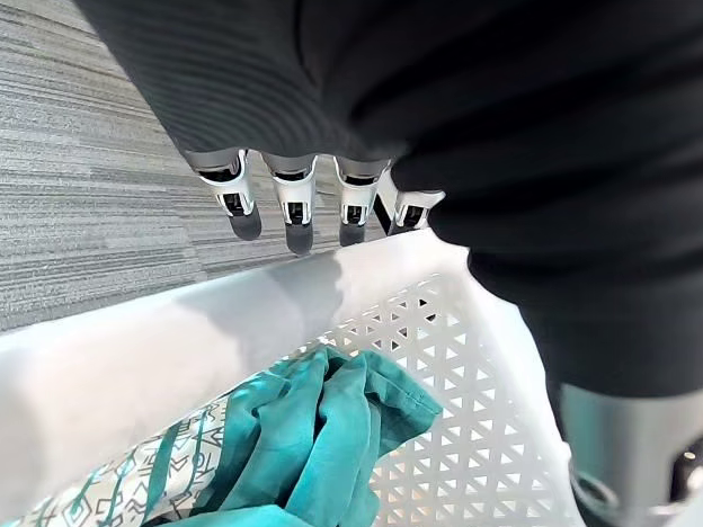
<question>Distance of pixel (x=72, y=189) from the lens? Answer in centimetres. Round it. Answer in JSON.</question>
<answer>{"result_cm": 55}</answer>
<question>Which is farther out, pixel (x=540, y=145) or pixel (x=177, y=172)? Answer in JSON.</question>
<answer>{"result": "pixel (x=177, y=172)"}</answer>
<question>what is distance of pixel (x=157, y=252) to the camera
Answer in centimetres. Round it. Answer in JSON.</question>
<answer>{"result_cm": 60}</answer>
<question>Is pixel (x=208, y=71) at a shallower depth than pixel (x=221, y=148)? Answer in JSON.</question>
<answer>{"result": true}</answer>
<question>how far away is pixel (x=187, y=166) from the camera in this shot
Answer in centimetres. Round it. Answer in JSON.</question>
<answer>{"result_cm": 71}</answer>
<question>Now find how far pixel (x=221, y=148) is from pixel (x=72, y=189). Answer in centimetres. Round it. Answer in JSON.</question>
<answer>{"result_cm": 61}</answer>
